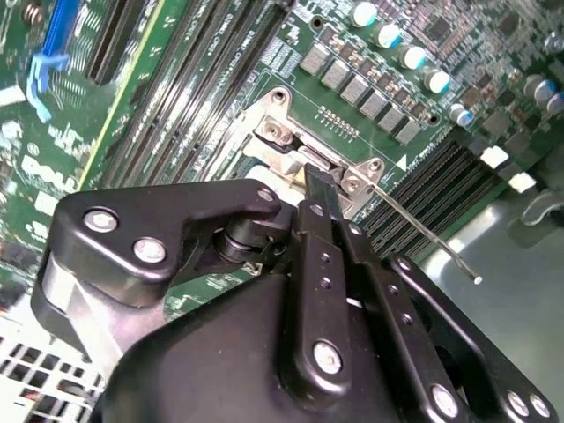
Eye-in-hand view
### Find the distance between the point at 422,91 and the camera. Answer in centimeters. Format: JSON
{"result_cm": 14.8}

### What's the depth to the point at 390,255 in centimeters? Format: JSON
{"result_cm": 12.2}

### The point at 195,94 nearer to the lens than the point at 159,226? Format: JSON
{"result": false}

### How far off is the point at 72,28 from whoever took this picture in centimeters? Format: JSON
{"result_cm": 13.7}

